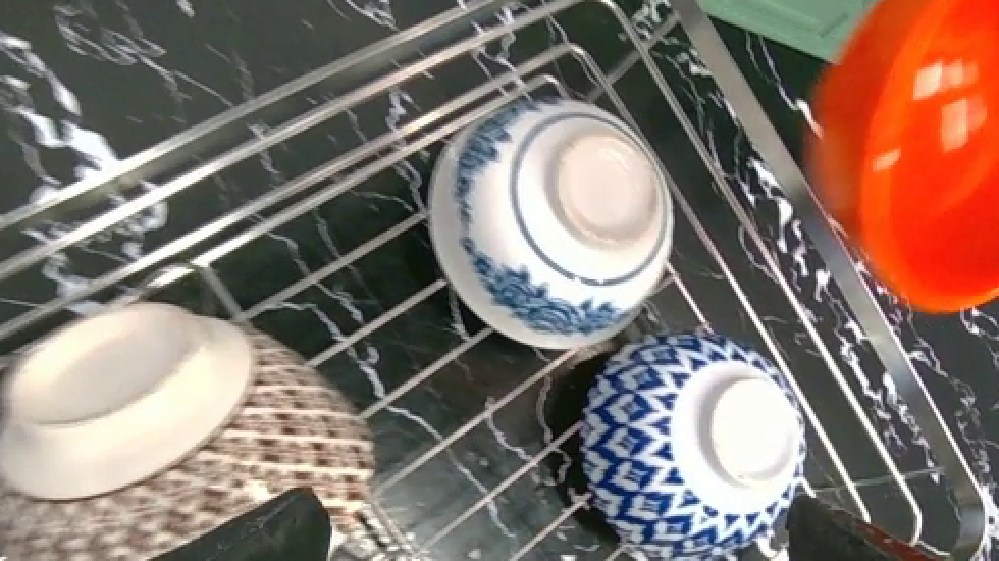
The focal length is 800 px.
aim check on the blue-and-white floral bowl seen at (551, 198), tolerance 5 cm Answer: no
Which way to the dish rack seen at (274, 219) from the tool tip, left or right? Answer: left
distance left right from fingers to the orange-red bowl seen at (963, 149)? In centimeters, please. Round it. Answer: right by 14 cm
